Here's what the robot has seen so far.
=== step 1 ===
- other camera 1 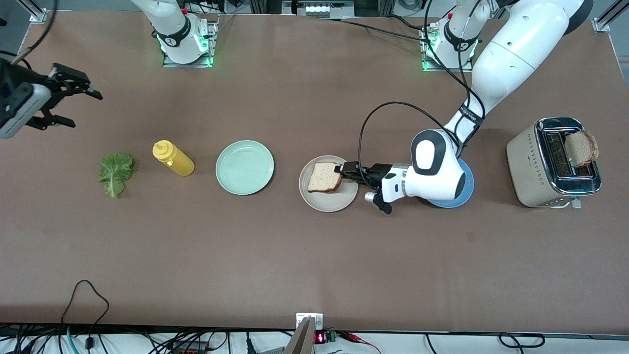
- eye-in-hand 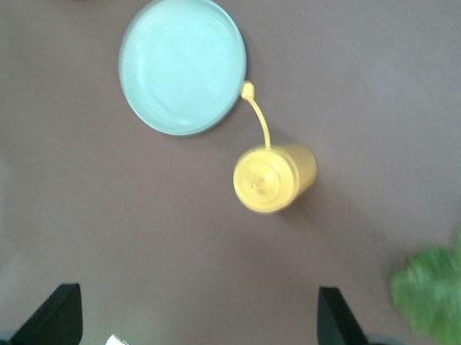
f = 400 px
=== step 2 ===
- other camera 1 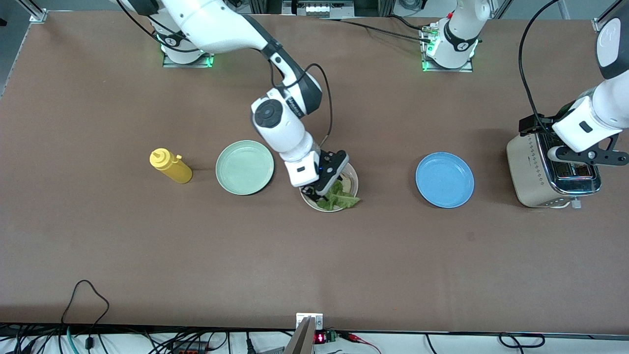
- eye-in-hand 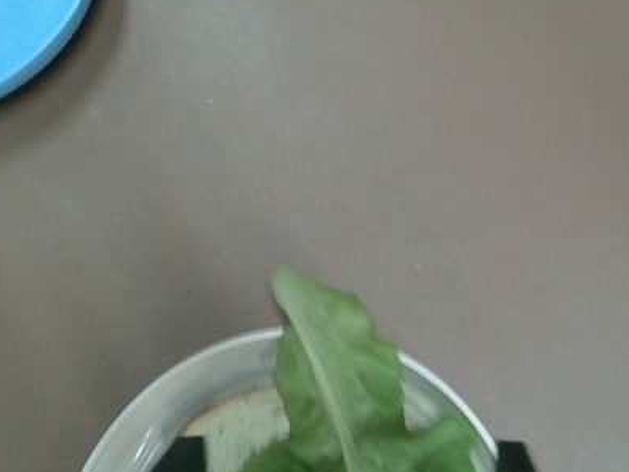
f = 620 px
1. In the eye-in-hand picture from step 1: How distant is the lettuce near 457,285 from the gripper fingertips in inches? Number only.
16.5
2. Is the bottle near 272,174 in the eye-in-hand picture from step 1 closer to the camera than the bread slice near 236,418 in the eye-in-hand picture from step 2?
No
